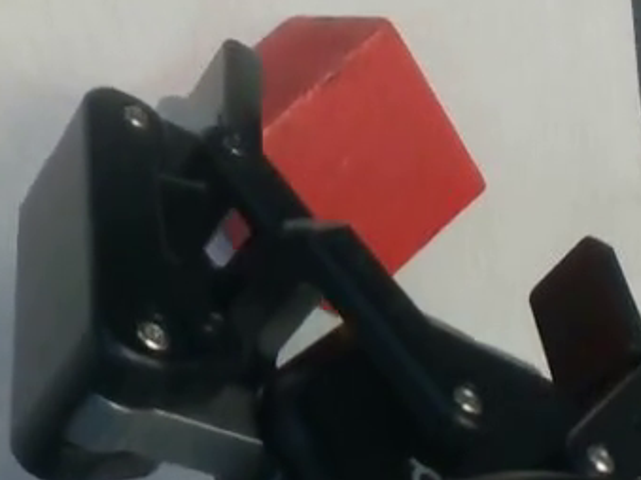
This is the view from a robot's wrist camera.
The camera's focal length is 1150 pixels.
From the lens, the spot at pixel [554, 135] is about 35.0 centimetres away.
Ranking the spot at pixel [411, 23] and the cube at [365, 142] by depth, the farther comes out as the spot at pixel [411, 23].
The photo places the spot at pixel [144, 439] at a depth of 14.4 centimetres.
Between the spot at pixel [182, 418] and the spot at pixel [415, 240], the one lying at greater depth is the spot at pixel [415, 240].
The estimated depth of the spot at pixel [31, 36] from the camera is 27.1 centimetres.
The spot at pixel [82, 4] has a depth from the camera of 27.6 centimetres.
